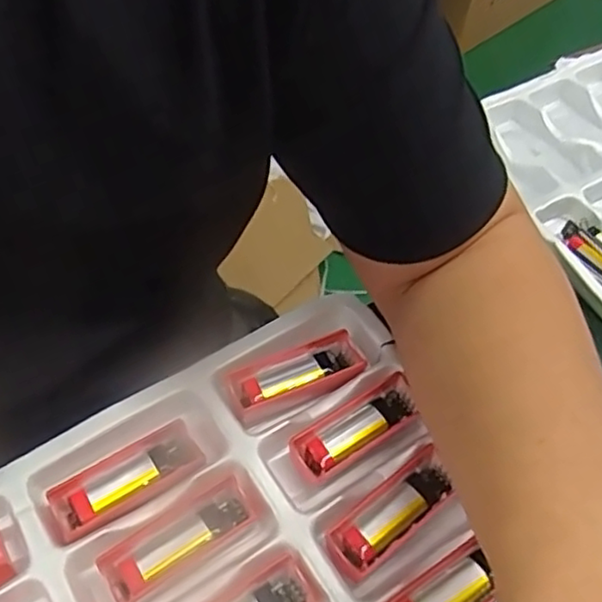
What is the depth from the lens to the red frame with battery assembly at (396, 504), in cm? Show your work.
Edges: (334, 563), (441, 468)
True span across the line of sight ≈ 7.4 cm
Span in pixels = √((441 − 334)² + (563 − 468)²) = 143 px
Focal length ≈ 650 px
Depth = focal length × true span ÷ span in pixels = 650 × 7.4 ÷ 143 = 33.6 cm
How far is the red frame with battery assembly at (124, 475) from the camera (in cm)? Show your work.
Edges: (53, 527), (198, 448)
True span across the line of sight ≈ 8.7 cm
Span in pixels = √((198 − 53)² + (527 − 448)²) = 165 px
Depth = focal length × true span ÷ span in pixels = 650 × 8.7 ÷ 165 = 34.3 cm
